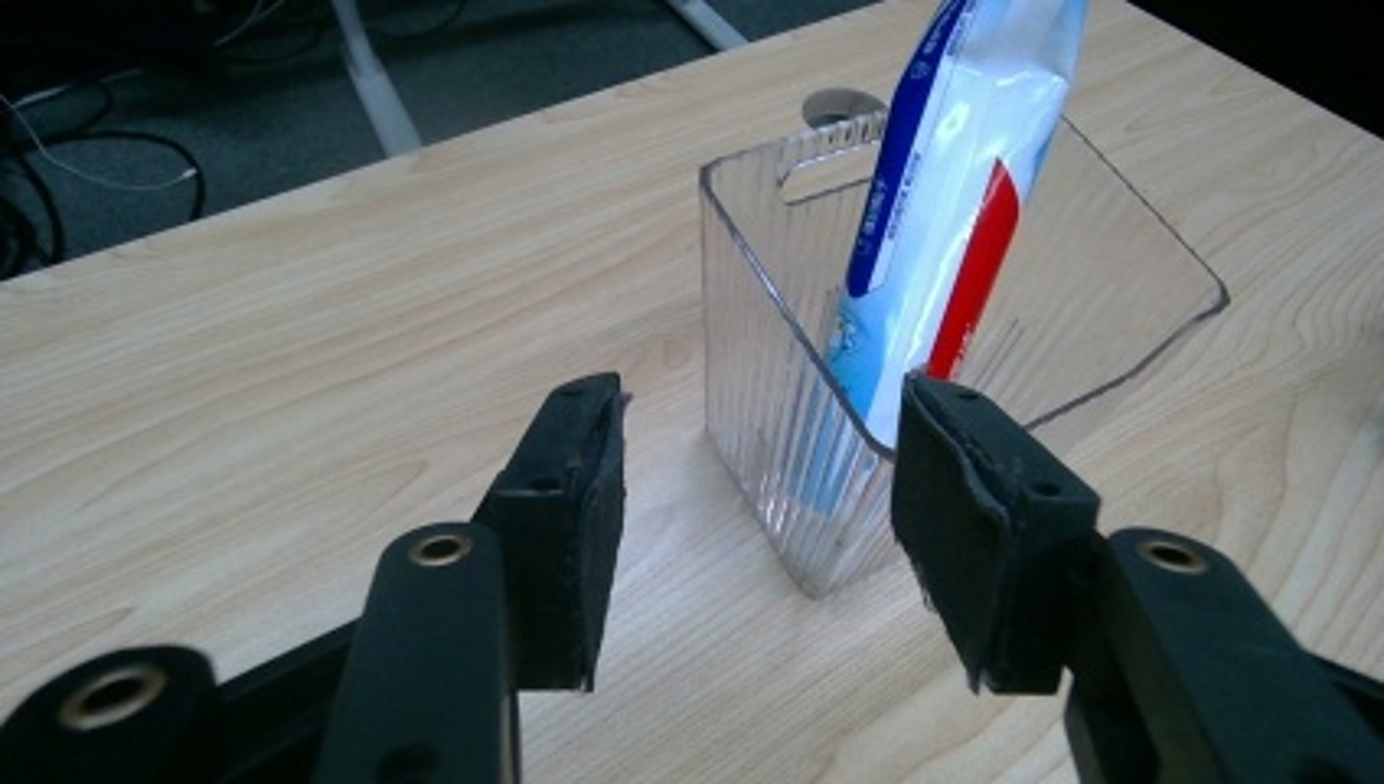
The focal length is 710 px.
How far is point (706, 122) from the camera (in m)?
0.381
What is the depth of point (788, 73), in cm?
40.9
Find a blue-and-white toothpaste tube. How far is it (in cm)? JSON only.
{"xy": [993, 66], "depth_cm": 17.9}
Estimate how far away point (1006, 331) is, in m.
0.248
